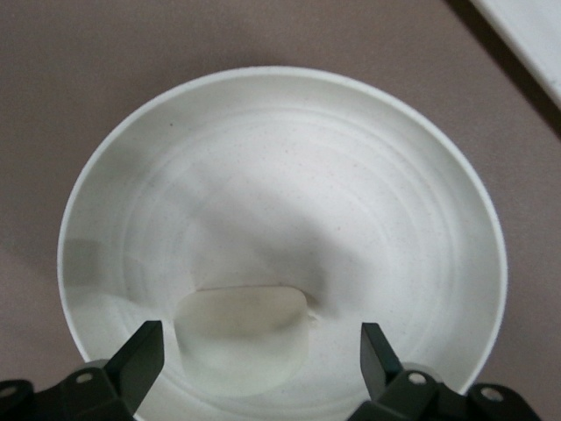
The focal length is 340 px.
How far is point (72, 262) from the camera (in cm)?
15.0
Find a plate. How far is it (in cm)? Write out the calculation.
Position in the image: (288, 167)
Edge pixels: (59, 243), (503, 243)
Span in the image = 503 - 59 = 444 px
Real span ≈ 18.9 cm
Distance = focal length · real span / span in the image = 340 · 18.9 / 444 = 14.5 cm
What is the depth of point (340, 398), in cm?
18.5
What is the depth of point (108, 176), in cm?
14.5
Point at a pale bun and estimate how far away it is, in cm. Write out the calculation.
Position in the image: (244, 338)
Edge pixels: (178, 344), (308, 338)
Span in the image = √((308 - 178)² + (344 - 338)²) = 130 px
Real span ≈ 6.2 cm
Distance = focal length · real span / span in the image = 340 · 6.2 / 130 = 16.2 cm
